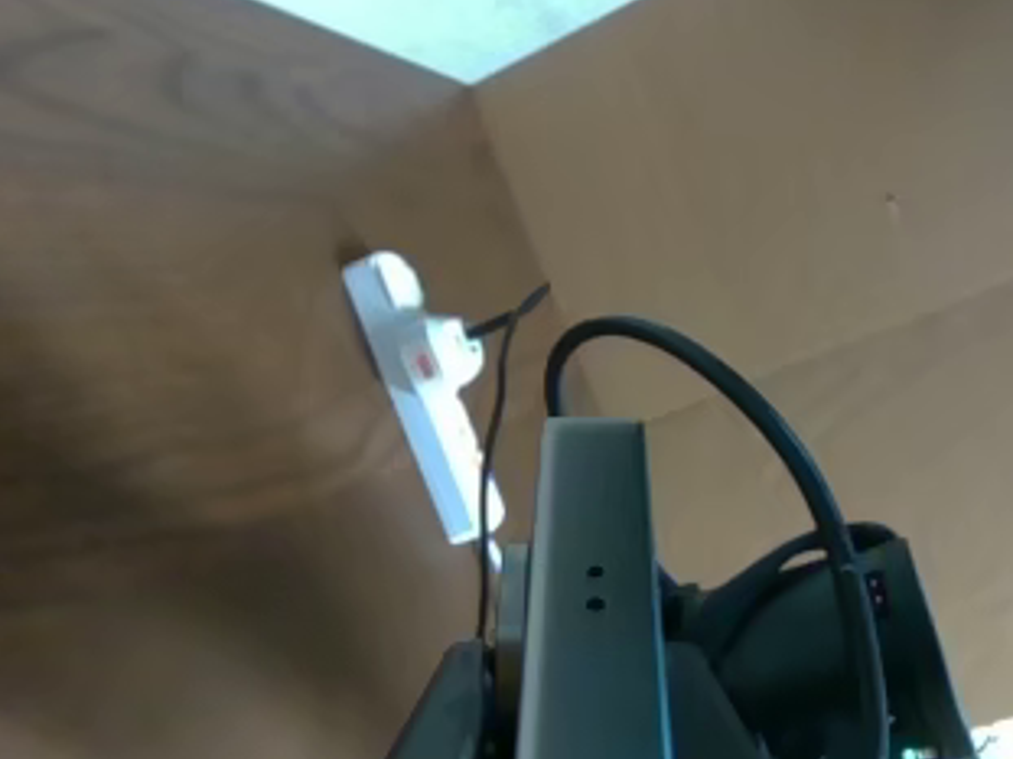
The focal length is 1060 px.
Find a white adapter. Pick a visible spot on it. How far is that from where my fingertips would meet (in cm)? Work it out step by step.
Where the fingertips would meet: pixel (596, 701), depth ≈ 9.5 cm
White adapter: pixel (428, 356), depth ≈ 70.3 cm
Ahead = object depth - fingertip depth = 70.3 - 9.5 = 60.8 cm
Right of the fingertips ≈ -11.8 cm
Down from the fingertips ≈ -1.4 cm
Straight-line distance = √(ahead² + right² + down²) = √(60.8² + (-11.8)² + (-1.4)²) = 62.0 cm
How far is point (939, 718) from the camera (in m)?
0.252
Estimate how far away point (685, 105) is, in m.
1.092
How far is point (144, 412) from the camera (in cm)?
50.1
